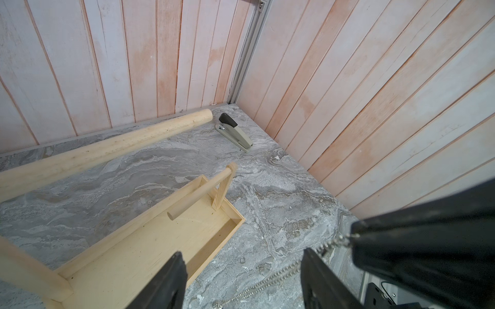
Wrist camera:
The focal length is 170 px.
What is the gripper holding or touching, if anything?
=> Nothing that can be seen
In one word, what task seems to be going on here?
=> Assembly
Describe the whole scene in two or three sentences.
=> A grey, marble-patterned surface is bordered by walls of pale pinkish wood planks. On it are a shallow light wooden tray-like piece with a raised bar, a long rounded wooden pole, and a small green and black object near the corner. Dark, blurry parts of the gripper show along the bottom and right edges.
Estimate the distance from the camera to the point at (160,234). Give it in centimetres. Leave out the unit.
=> 34.8
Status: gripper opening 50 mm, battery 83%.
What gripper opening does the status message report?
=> 50 mm
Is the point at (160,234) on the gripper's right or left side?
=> left
